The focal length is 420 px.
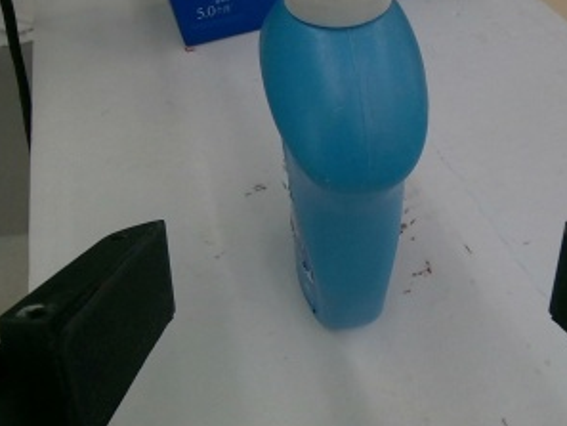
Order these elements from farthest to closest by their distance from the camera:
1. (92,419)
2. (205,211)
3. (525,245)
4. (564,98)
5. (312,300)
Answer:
(564,98) > (205,211) > (525,245) > (312,300) > (92,419)

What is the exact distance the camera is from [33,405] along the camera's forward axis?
0.064 meters

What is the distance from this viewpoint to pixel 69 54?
424mm

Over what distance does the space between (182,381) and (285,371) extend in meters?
0.058

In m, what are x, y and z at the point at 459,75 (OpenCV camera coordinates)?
(0.155, -0.121, 0.351)

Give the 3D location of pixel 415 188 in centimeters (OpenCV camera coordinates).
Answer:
(9.5, -1.8, 29.1)

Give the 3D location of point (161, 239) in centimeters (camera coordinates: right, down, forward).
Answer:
(-2.6, 0.6, 9.1)

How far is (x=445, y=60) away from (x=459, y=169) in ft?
0.419

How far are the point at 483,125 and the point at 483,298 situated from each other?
0.149m

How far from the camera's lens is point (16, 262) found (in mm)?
439

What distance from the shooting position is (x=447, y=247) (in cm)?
26.2

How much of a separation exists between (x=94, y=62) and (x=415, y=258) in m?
0.350

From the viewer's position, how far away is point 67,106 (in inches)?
14.97

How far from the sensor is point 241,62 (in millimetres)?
390

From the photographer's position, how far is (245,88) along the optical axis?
0.368 meters

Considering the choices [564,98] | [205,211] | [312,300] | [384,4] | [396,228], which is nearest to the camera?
[384,4]

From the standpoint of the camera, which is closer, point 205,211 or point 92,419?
point 92,419

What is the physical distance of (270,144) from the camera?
0.329 metres

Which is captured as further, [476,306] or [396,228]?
[476,306]

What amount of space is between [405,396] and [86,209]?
24.9 cm

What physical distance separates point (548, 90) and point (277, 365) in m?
0.310

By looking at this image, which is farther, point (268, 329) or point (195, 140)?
point (195, 140)

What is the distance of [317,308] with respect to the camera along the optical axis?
0.739 feet
